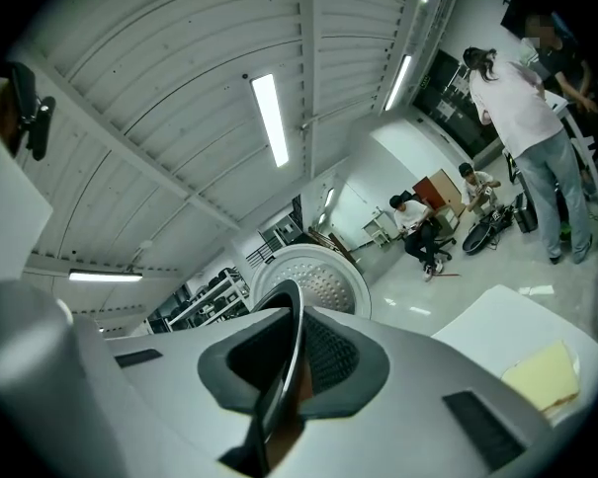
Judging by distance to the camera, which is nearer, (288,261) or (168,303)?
(288,261)

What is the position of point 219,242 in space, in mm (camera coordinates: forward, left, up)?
(3124, 1771, -86)

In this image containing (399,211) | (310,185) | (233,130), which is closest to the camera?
(233,130)

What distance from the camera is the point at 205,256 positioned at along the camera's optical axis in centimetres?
308.6

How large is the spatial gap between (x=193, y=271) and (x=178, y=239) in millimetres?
1089

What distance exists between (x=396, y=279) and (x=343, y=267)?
2529 mm

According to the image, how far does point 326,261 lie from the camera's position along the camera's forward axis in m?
0.302

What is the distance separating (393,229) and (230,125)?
3.725 metres

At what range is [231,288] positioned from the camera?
2663 mm

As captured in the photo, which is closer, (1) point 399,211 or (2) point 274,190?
(1) point 399,211

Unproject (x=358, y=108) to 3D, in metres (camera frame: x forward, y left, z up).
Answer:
(2.276, -1.197, 2.609)

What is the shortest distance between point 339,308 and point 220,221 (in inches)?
119.48

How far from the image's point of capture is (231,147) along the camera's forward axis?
1.625 metres

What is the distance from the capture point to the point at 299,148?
96.91 inches

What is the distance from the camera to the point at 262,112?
1097 millimetres

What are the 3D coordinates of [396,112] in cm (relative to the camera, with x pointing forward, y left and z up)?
(254.8, -239.3, 305.9)

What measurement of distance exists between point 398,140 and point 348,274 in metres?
3.535

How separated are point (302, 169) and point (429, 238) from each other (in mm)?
2710

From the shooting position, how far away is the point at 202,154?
1.427 metres

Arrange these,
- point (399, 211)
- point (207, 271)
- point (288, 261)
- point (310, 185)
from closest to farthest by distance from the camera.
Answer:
point (288, 261) → point (399, 211) → point (310, 185) → point (207, 271)

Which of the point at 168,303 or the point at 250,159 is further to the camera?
the point at 168,303

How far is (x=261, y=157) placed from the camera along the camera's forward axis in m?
2.108

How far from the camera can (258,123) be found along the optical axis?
156.1cm
